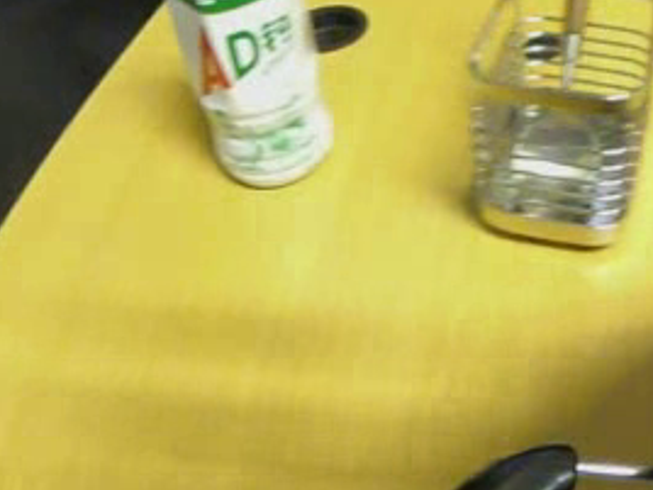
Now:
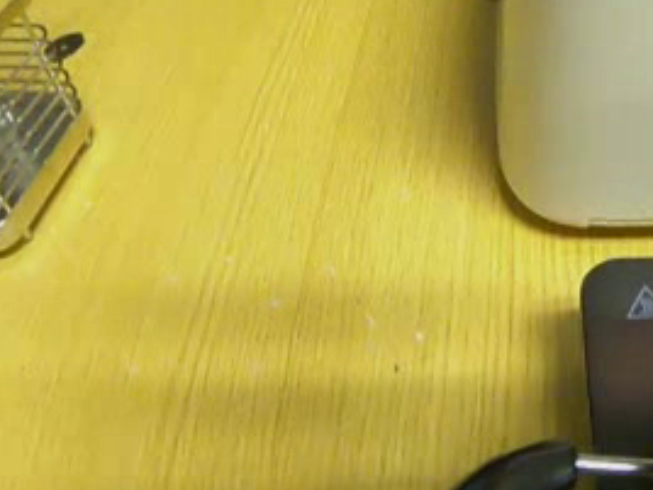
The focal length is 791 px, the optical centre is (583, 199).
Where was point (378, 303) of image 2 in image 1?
out of view
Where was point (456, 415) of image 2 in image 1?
out of view
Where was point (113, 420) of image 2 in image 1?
out of view
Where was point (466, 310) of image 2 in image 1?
out of view
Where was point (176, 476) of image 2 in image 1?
out of view
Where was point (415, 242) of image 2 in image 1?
out of view
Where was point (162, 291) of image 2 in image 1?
out of view
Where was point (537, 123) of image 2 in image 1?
out of view
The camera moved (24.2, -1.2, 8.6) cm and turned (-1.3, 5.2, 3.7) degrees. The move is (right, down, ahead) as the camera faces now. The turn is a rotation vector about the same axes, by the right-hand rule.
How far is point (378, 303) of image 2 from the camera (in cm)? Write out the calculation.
Same point in image 1: out of view, so can't triangulate
Depth ≈ 29.8 cm
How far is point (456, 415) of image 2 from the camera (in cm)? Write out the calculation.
Same point in image 1: out of view, so can't triangulate
Depth ≈ 26.7 cm
